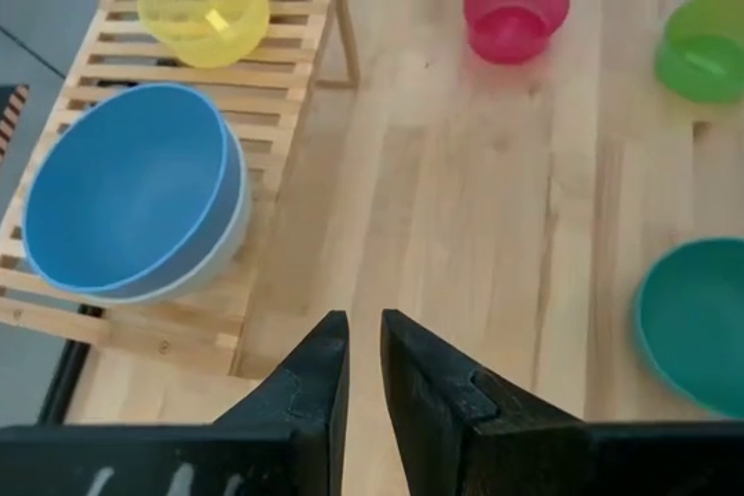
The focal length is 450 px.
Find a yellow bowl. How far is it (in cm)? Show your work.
Location: (183, 26)
Endpoints: (152, 33), (265, 33)
Span in pixels = 265 - 152 = 113 px
True span ≈ 9.8 cm
Depth = focal length · true span / span in pixels = 450 · 9.8 / 113 = 39.0 cm
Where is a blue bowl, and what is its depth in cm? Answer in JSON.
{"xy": [132, 200], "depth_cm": 33.6}
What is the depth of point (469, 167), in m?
0.515
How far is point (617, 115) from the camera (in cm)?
50.1
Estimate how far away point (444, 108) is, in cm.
54.5
